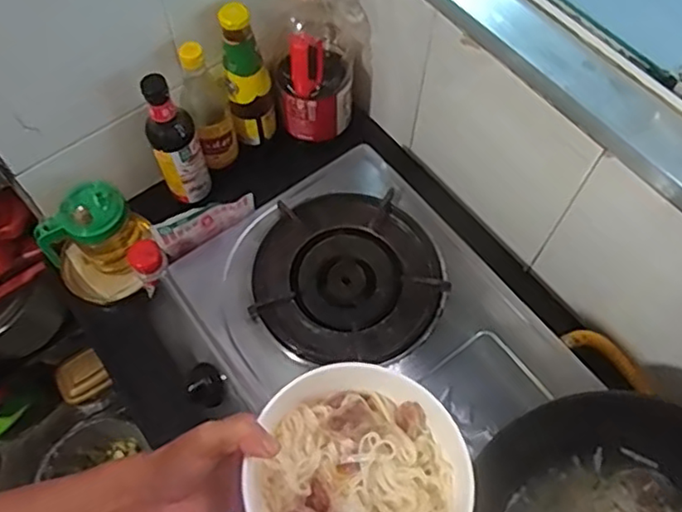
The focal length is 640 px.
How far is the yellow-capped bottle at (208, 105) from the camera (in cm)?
89.1
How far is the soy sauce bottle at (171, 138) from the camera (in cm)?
86.9
